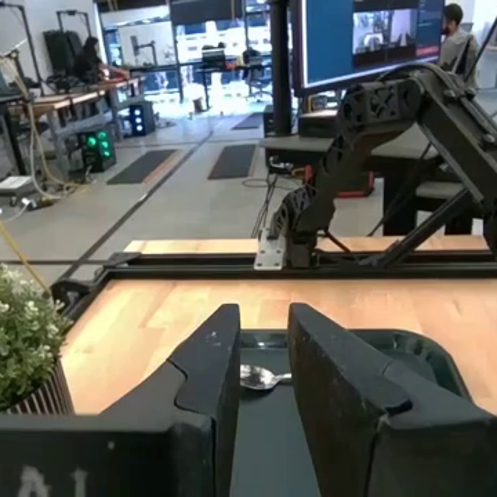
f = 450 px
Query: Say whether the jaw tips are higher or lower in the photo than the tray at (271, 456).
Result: Higher
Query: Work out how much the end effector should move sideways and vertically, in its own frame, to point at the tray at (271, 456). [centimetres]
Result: 4cm right, 31cm down
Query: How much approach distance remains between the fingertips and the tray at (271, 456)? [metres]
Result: Approximately 0.28m
